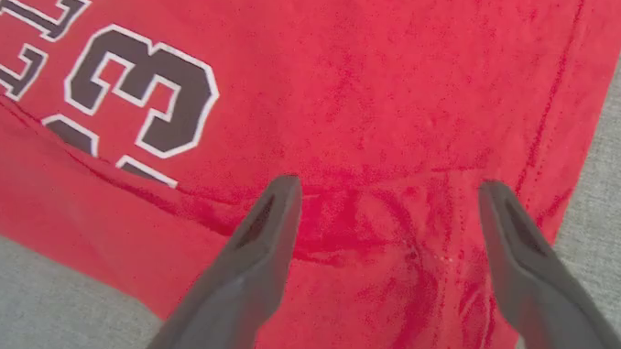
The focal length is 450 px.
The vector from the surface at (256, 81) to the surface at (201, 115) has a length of 2.8 cm.
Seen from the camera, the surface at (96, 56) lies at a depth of 22.7 cm.
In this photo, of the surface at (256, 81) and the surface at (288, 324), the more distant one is the surface at (256, 81).
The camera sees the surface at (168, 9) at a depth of 21.8 cm.
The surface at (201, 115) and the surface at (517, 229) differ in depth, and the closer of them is the surface at (517, 229).
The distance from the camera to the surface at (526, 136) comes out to 14.9 cm.
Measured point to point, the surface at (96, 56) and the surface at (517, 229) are 21.2 cm apart.
